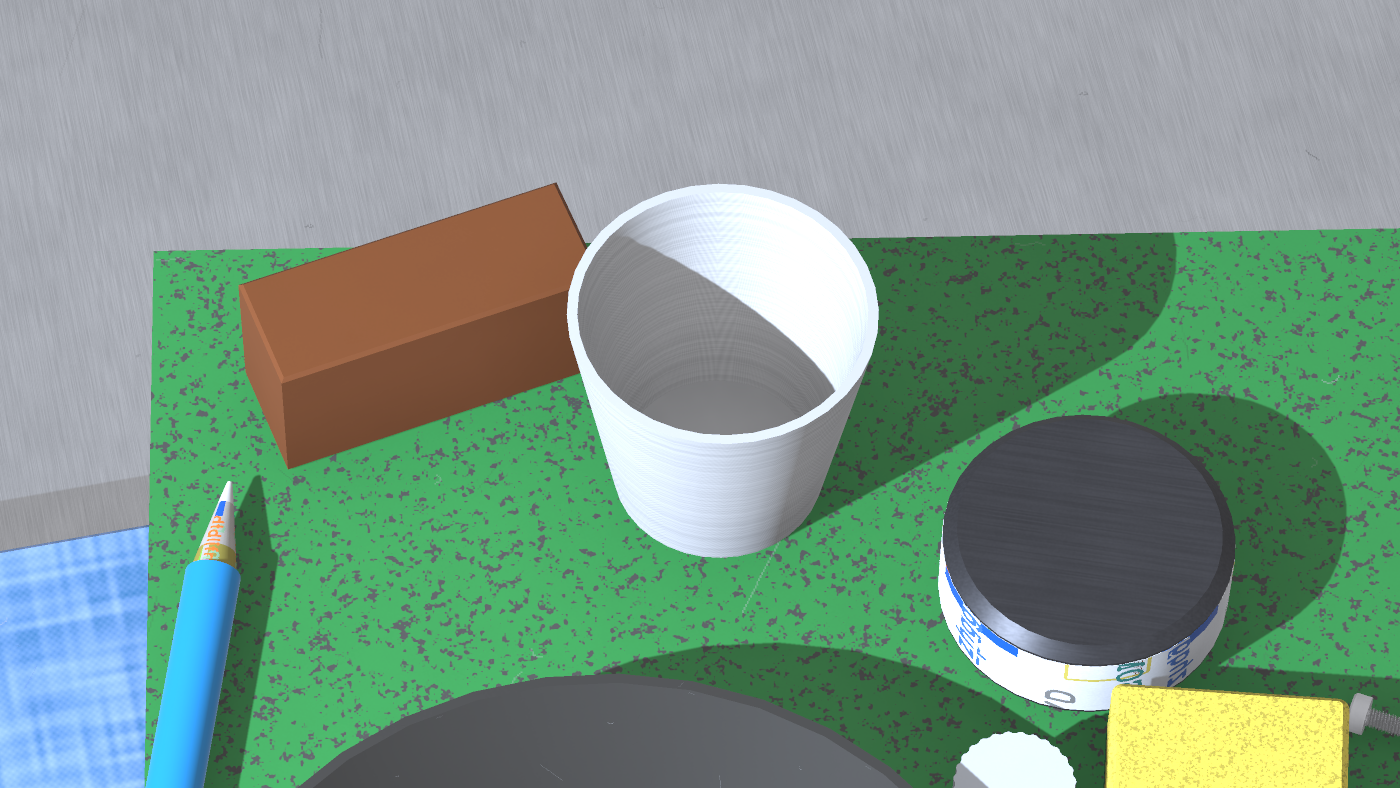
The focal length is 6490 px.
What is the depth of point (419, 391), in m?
1.92
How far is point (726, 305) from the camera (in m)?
1.91
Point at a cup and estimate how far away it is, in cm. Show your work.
Pixel: (721, 359)
Edges: (642, 529), (769, 190)
Apparent size = √((769 - 642)² + (529 - 190)²) = 362 px
Physical size ≈ 10.9 cm
Distance = focal length × physical size / apparent size = 6490 × 10.9 / 362 = 195.4 cm
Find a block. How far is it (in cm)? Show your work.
Pixel: (413, 325)
Edges: (250, 381), (572, 276)
Apparent size = √((572 - 250)² + (381 - 276)²) = 339 px
Physical size ≈ 10.2 cm
Distance = focal length × physical size / apparent size = 6490 × 10.2 / 339 = 195.3 cm
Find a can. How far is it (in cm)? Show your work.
Pixel: (1085, 561)
Edges: (1074, 710), (1099, 416)
Apparent size = √((1099 - 1074)² + (710 - 416)²) = 295 px
Physical size ≈ 8.8 cm
Distance = focal length × physical size / apparent size = 6490 × 8.8 / 295 = 193.6 cm
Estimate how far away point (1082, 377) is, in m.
1.95
